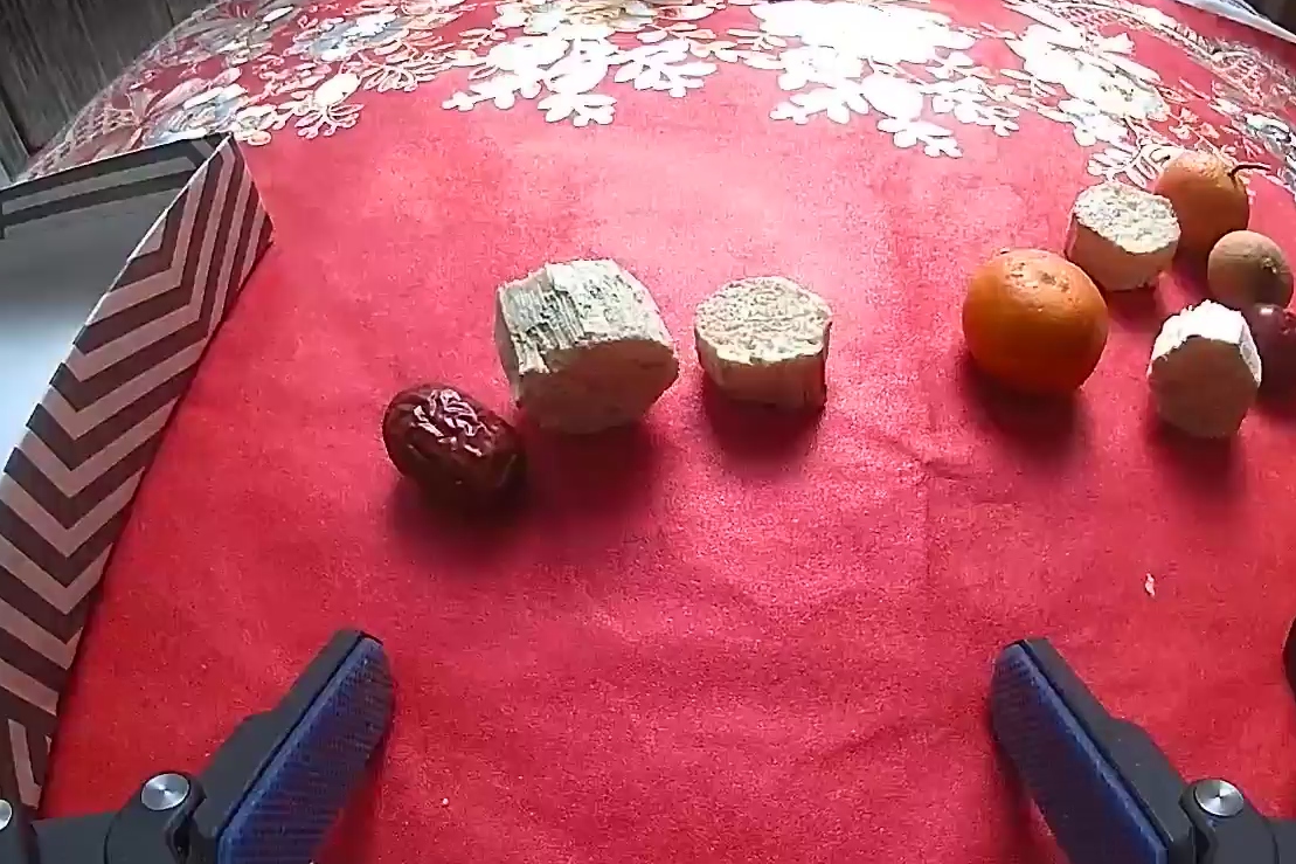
Suppose a hand passes sideways just in front of the lens, blocking the red date later than the mandarin at column 1035, row 320. From which side, left or right, did it enter?
Answer: right
To narrow the gap between the mandarin at column 1035, row 320 and the red date by nudging only the red date, which side of the red date do you touch, left or right, in the camera's view?
Answer: left
Which way, left or right, is the wrong direction to pan the camera to centre the chevron-striped box at column 117, row 388?
Answer: right
